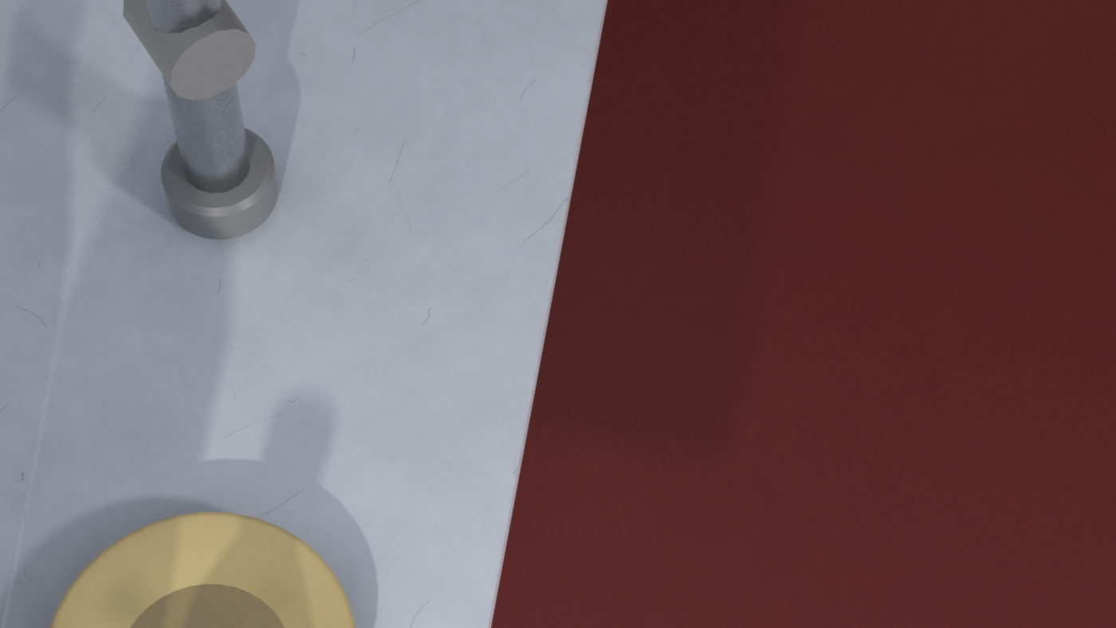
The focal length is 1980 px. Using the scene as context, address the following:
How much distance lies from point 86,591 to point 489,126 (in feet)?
1.36

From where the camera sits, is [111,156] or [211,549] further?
[111,156]

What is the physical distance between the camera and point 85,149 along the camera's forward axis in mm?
1317

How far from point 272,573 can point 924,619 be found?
105.2 cm

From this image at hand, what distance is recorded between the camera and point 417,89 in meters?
1.35

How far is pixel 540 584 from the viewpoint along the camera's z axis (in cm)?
204.7

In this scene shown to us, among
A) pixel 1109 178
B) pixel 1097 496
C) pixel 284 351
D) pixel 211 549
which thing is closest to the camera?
pixel 211 549

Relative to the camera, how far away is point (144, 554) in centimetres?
115.5

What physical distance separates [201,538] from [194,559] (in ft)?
0.04

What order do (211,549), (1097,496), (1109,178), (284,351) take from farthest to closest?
(1109,178)
(1097,496)
(284,351)
(211,549)

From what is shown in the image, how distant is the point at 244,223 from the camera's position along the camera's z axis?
1.27 metres

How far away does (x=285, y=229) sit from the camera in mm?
1290

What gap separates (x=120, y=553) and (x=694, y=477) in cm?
104.4

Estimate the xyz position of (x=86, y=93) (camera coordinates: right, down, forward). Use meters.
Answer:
(-0.320, -0.149, 1.341)

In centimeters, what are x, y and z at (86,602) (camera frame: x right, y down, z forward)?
(-27.1, 16.6, 113.8)

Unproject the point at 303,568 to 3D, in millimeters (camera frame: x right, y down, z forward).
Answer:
(-148, 148, 1152)

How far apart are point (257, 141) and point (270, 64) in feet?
0.32

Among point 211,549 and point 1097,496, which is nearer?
point 211,549

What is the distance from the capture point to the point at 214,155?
1226 mm

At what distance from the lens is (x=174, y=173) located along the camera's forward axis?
4.160 ft

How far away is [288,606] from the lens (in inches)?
45.28

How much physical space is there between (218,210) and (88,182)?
4.24 inches
